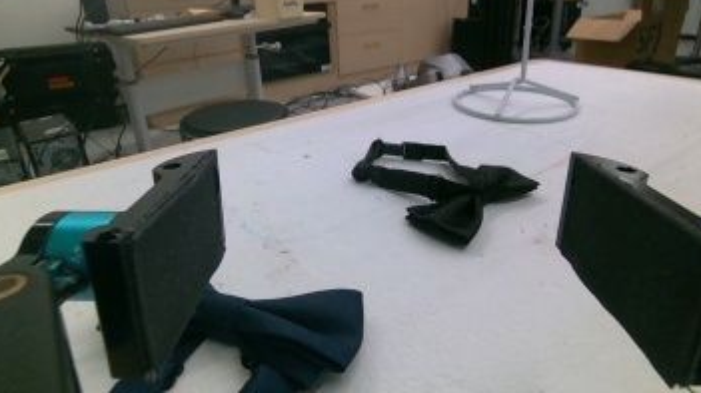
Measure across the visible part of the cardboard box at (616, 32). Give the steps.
Real size: about 54.6 cm
Edge pixels: (568, 37), (679, 27)
Size in pixels = sqrt((679 - 568)^2 + (37 - 27)^2) = 111 px
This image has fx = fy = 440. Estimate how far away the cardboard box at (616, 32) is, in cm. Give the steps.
Distance from the camera = focal length * real size / size in pixels = 440 * 54.6 / 111 = 216.4 cm
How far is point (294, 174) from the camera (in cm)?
35.4
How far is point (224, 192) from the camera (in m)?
0.330
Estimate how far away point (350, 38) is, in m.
3.045
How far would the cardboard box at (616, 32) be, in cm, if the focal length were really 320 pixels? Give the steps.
Distance from the camera = focal length * real size / size in pixels = 320 * 54.6 / 111 = 157.4 cm
